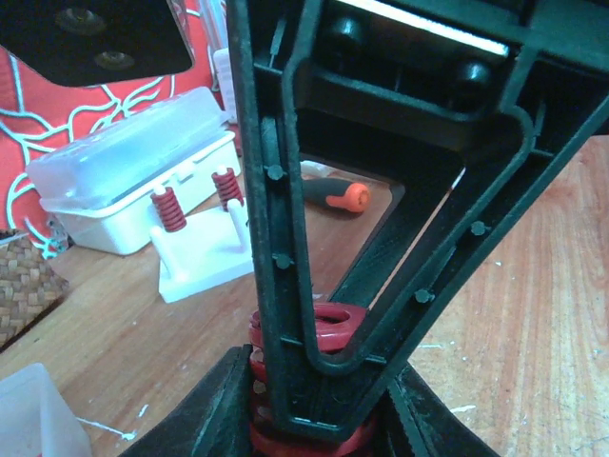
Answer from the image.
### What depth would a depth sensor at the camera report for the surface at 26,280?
0.375 m.

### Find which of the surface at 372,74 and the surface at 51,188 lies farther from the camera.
The surface at 51,188.

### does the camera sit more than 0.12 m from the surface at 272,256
No.

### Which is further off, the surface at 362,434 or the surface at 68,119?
The surface at 68,119.

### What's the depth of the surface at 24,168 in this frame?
0.525 m.

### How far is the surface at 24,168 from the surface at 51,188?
0.106 m.

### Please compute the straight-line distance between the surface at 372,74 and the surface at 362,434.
0.071 m.

